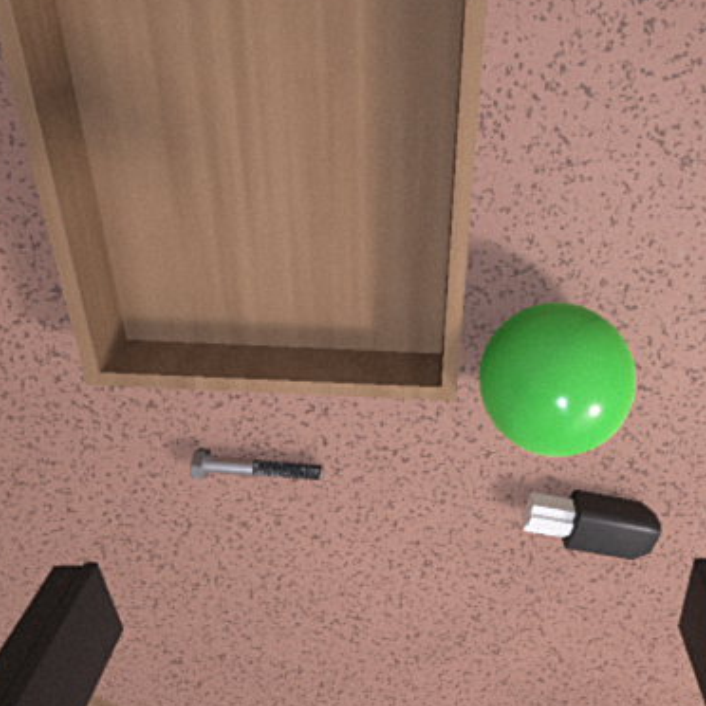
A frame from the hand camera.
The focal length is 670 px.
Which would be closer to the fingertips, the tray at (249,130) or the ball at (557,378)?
ball

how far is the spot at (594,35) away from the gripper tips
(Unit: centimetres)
13.6

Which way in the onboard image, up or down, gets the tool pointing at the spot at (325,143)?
up

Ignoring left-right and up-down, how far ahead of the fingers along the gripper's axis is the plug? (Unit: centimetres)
8.9

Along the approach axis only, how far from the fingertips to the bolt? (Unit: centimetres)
9.5

